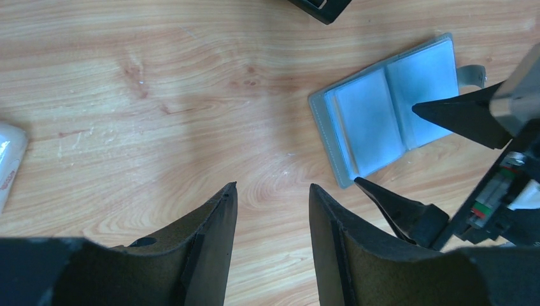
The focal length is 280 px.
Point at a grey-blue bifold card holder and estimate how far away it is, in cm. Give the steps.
Position in the image: (372, 129)
Edges: (323, 143), (483, 67)
Span in the image = √((483 − 323)² + (143 − 67)²) = 177 px
Real span ≈ 17.4 cm
Depth = focal length × real span / span in the image = 280 × 17.4 / 177 = 27.5 cm
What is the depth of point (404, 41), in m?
0.272
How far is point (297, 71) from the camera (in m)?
0.247
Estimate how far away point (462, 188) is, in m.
0.345
